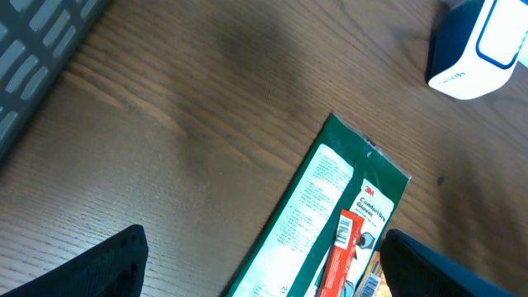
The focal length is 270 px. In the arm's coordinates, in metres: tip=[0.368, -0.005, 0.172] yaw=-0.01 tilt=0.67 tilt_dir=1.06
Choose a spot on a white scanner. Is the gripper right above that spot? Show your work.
White scanner: at (477, 41)
Spot straight below the gripper: (198, 204)
Offset right in the picture ≈ 0.323 m
Offset up in the picture ≈ 0.199 m
Picture right, in the arm's axes = (cos(yaw), sin(yaw)) = (cos(-0.01), sin(-0.01)) = (1.000, -0.010)
Picture up, in the arm's axes = (-sin(yaw), cos(yaw)) = (0.010, 1.000)
Move = offset right × picture right + offset up × picture up = 0.323 × (1.000, -0.010) + 0.199 × (0.010, 1.000) = (0.325, 0.196) m
Goal = tip + move = (0.368, -0.005) + (0.325, 0.196) = (0.693, 0.191) m
Length of the move = √(0.325² + 0.196²) = 0.380 m
Lined up (within 0.02 m)? 0.380 ≥ 0.02, so no
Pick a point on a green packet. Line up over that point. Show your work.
Green packet: at (349, 178)
Spot straight below the gripper: (198, 204)
Offset right in the picture ≈ 0.169 m
Offset up in the picture ≈ 0.028 m
Picture right, in the arm's axes = (cos(yaw), sin(yaw)) = (cos(-0.01), sin(-0.01)) = (1.000, -0.010)
Picture up, in the arm's axes = (-sin(yaw), cos(yaw)) = (0.010, 1.000)
Move = offset right × picture right + offset up × picture up = 0.169 × (1.000, -0.010) + 0.028 × (0.010, 1.000) = (0.169, 0.026) m
Goal = tip + move = (0.368, -0.005) + (0.169, 0.026) = (0.537, 0.021) m
Length of the move = √(0.169² + 0.026²) = 0.171 m
Already lined up (within 0.02 m)? 0.171 ≥ 0.02, so no
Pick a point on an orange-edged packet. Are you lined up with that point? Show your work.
Orange-edged packet: at (351, 221)
Spot straight below the gripper: (198, 204)
Offset right in the picture ≈ 0.167 m
Offset up in the picture ≈ -0.021 m
Picture right, in the arm's axes = (cos(yaw), sin(yaw)) = (cos(-0.01), sin(-0.01)) = (1.000, -0.010)
Picture up, in the arm's axes = (-sin(yaw), cos(yaw)) = (0.010, 1.000)
Move = offset right × picture right + offset up × picture up = 0.167 × (1.000, -0.010) + (-0.021) × (0.010, 1.000) = (0.167, -0.023) m
Goal = tip + move = (0.368, -0.005) + (0.167, -0.023) = (0.535, -0.028) m
Length of the move = √(0.167² + (-0.023)²) = 0.169 m
Lined up (within 0.02 m)? 0.169 ≥ 0.02, so no
